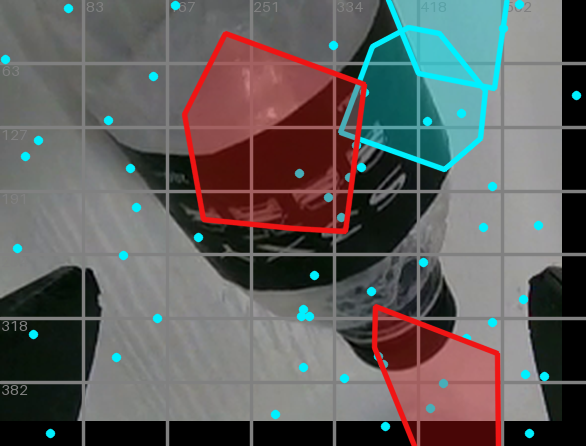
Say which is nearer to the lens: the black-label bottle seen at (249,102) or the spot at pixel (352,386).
the black-label bottle seen at (249,102)
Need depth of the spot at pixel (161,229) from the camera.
7.9 in
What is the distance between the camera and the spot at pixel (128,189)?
7.6 in
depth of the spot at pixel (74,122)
7.2 in
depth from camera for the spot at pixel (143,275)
8.0 in
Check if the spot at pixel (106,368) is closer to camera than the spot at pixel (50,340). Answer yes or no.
no
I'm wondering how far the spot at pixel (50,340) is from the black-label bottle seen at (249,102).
2.0 in
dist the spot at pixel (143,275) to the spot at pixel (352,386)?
3.2 in
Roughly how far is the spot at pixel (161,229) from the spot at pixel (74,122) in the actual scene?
1.4 in
